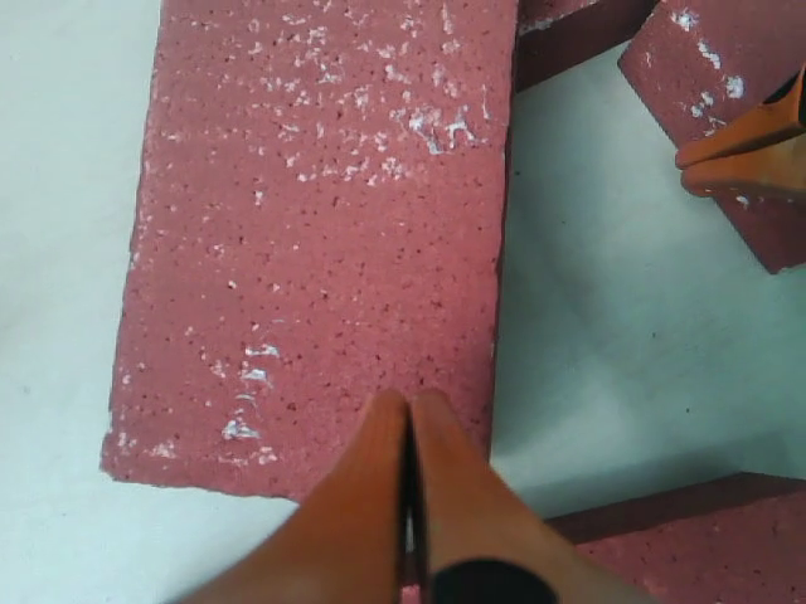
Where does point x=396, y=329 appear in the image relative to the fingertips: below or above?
Above.

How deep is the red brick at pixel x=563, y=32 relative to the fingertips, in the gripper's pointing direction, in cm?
About 16.7 centimetres.

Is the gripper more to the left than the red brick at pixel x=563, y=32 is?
yes

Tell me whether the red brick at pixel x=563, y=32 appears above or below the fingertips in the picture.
Above.

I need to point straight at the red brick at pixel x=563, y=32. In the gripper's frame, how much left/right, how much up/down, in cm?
6.3 centimetres right / 7.5 centimetres up.

